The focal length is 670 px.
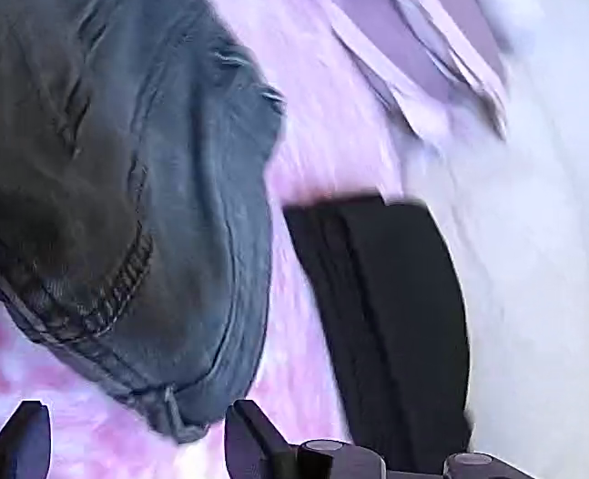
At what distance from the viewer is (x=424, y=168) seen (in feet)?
3.12

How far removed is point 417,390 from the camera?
51.6 centimetres

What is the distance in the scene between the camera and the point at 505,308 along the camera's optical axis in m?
0.76

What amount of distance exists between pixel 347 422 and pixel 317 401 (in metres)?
0.06

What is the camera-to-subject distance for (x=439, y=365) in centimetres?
56.6

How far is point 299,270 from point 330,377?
0.08 metres

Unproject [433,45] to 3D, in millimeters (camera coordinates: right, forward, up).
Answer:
(203, 914, 267)

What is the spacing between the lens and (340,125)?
2.475ft

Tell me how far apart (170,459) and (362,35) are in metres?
0.74

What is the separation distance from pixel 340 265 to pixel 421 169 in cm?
49.5

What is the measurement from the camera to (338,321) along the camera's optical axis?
0.49 meters

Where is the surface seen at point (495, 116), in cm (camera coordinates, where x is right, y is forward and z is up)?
(30.0, 95.4, 17.6)

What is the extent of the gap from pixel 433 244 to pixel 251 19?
0.852ft

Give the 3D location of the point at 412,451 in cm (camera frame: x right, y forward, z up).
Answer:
(9.3, 48.5, -15.4)

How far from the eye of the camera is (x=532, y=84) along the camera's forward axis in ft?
3.53

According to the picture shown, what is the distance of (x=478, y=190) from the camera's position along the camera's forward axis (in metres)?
0.90

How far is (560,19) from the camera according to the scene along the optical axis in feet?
4.27

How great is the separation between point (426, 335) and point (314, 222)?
145 mm
